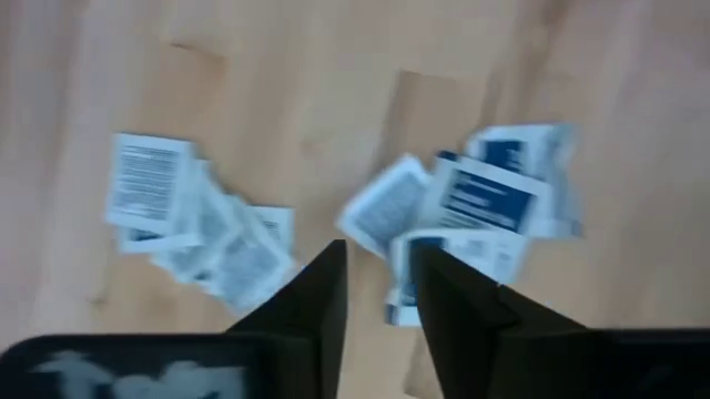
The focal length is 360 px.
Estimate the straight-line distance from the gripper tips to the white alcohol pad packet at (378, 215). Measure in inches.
Approx. 2.5 in
